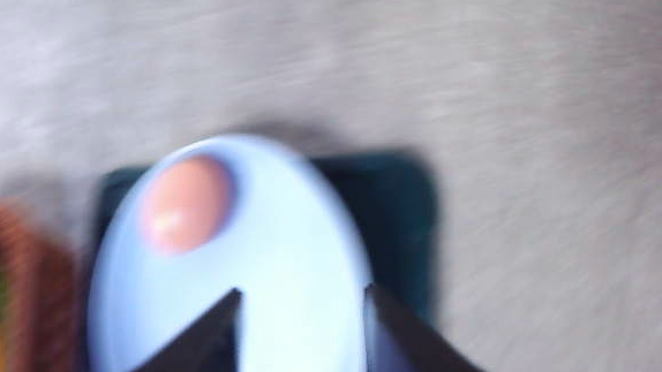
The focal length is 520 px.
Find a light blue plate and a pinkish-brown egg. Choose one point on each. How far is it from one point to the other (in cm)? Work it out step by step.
Light blue plate: pixel (286, 248), depth ≈ 29.5 cm
Pinkish-brown egg: pixel (186, 203), depth ≈ 29.6 cm
Gap across the image ≈ 6.2 cm
Depth gap = 29.6 − 29.5 = 0.1 cm
Straight-line distance = √(gap across the image² + depth gap²) = √(6.2² + 0.1²) = 6.2 cm
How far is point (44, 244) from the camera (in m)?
0.36
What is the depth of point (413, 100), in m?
0.27
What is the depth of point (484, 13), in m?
0.26
